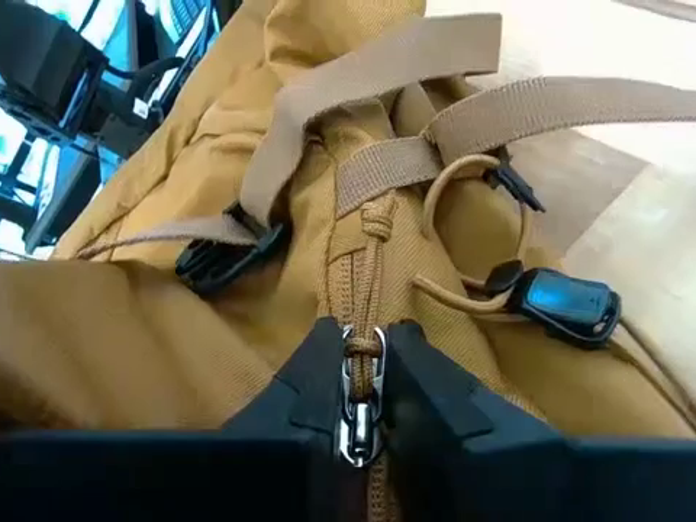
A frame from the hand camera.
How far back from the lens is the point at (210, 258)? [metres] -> ~0.205 m
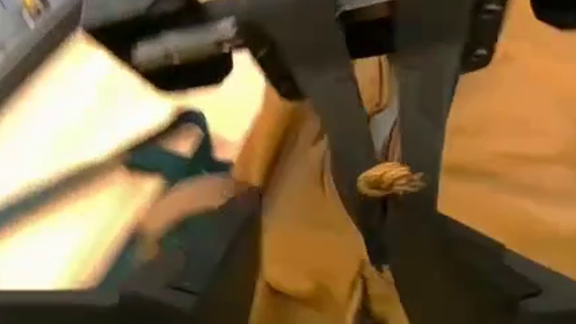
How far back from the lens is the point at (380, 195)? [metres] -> ~0.127 m
